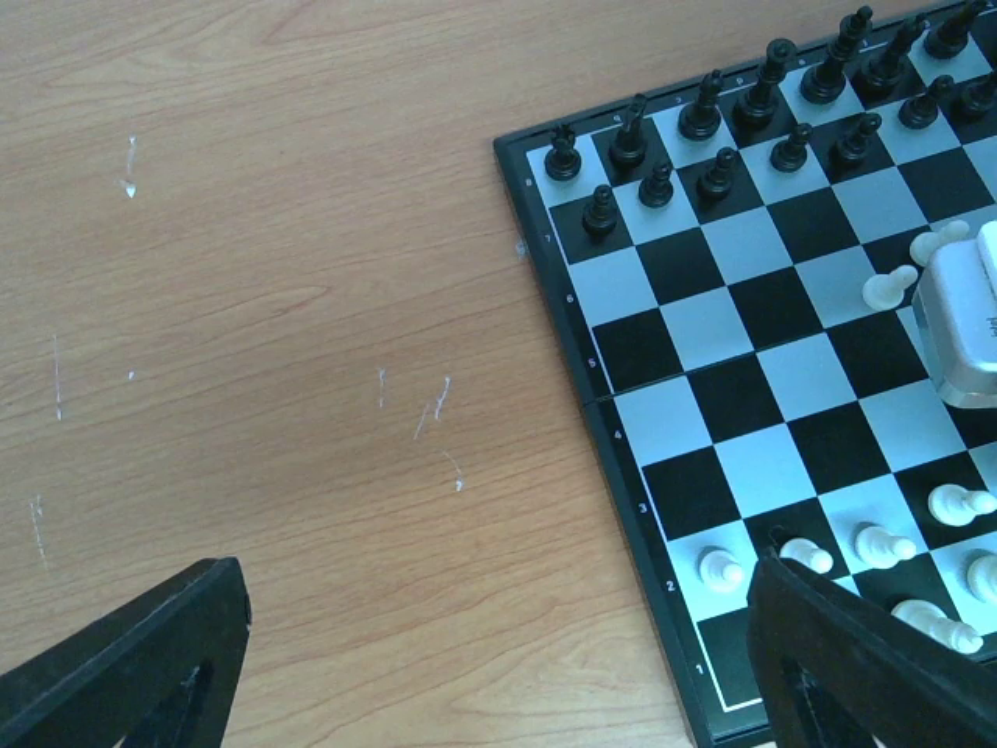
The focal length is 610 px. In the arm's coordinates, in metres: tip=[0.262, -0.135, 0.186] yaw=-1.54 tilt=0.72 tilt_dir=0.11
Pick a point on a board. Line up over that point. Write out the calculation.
Board: at (759, 409)
Spot straight below the gripper: (527, 572)
Error right in the image ≈ 0.098 m
Error up in the image ≈ 0.066 m
Image right, in the arm's axes = (cos(yaw), sin(yaw)) = (cos(-1.54), sin(-1.54)) = (0.031, -1.000)
Image up, in the arm's axes = (-sin(yaw), cos(yaw)) = (1.000, 0.031)
Move = error right · image right + error up · image up = 0.098 · (0.031, -1.000) + 0.066 · (1.000, 0.031) = (0.069, -0.096) m
Goal = tip + move = (0.262, -0.135) + (0.069, -0.096) = (0.331, -0.231) m
Length of the move = √(0.069² + (-0.096)²) = 0.118 m
Lined up before the move (within 0.02 m)? 0.118 ≥ 0.02, so no
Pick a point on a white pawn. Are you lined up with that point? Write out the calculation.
White pawn: at (954, 505)
Spot straight below the gripper: (527, 572)
Error right in the image ≈ 0.164 m
Error up in the image ≈ 0.025 m
Image right, in the arm's axes = (cos(yaw), sin(yaw)) = (cos(-1.54), sin(-1.54)) = (0.031, -1.000)
Image up, in the arm's axes = (-sin(yaw), cos(yaw)) = (1.000, 0.031)
Move = error right · image right + error up · image up = 0.164 · (0.031, -1.000) + 0.025 · (1.000, 0.031) = (0.030, -0.163) m
Goal = tip + move = (0.262, -0.135) + (0.030, -0.163) = (0.292, -0.298) m
Length of the move = √(0.030² + (-0.163)²) = 0.166 m
Lined up (within 0.02 m)? 0.166 ≥ 0.02, so no
